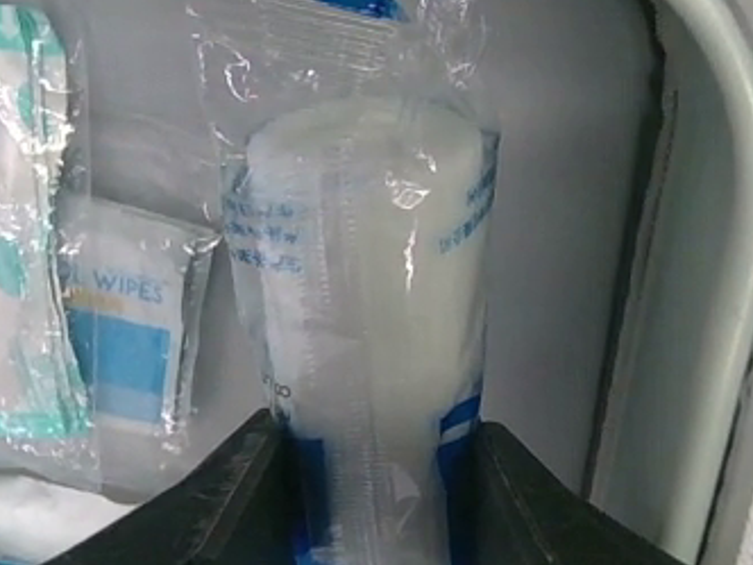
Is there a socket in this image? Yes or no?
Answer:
No
Find the plastic-wrapped white bandage roll and give the pixel. Answer N/A if you can't see it.
Answer:
[361, 257]
Give a pixel on a wipes sachet, and its distance along the optical axis in metres. Answer N/A if you can't see it.
Answer:
[128, 314], 0.18 meters
